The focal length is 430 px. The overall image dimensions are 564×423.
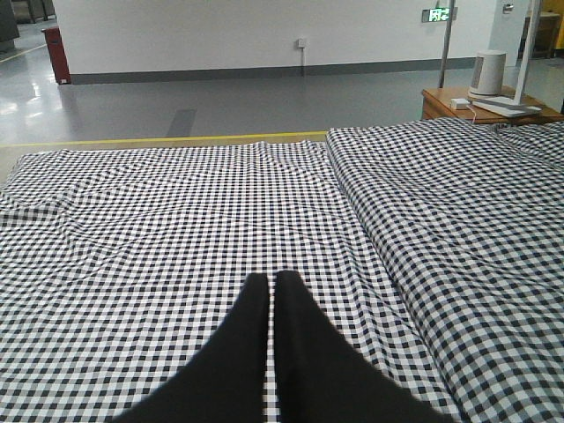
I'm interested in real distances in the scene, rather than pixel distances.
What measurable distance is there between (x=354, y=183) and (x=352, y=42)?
3684 mm

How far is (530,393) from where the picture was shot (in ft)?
1.64

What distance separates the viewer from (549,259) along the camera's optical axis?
2.361 feet

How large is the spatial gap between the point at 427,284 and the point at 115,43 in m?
4.35

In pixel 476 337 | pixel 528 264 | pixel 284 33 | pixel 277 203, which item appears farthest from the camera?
pixel 284 33

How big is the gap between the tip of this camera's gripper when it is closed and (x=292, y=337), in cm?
3.8

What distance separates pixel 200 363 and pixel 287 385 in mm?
16

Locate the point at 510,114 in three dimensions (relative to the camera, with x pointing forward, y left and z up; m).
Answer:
(1.612, -0.874, 0.292)

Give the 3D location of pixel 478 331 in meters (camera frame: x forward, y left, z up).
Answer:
(0.592, -0.278, -0.187)

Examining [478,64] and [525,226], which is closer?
[525,226]

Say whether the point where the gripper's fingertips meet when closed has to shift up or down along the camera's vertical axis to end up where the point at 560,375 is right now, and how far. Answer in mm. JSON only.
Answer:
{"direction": "down", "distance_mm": 187}

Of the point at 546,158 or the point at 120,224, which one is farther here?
the point at 546,158

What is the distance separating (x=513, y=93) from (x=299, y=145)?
99.7cm

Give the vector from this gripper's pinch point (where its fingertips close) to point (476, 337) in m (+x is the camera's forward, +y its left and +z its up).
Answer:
(0.467, -0.272, -0.164)

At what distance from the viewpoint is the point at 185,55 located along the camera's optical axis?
4391 mm

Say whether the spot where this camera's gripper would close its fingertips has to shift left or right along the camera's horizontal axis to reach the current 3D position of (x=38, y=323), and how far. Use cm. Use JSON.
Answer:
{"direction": "left", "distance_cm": 40.3}

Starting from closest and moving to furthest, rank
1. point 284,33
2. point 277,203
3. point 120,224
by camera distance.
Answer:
point 120,224 < point 277,203 < point 284,33

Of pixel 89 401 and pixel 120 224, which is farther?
pixel 120 224

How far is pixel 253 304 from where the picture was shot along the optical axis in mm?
96

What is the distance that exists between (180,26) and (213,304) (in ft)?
13.23

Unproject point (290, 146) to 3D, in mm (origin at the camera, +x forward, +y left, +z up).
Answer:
(1461, -58, 157)

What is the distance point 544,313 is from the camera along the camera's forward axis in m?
0.61

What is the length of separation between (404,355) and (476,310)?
0.408ft

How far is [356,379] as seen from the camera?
0.224ft

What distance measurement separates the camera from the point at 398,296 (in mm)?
764

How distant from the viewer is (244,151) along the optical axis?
1.43 metres

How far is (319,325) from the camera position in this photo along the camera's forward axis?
0.09 meters
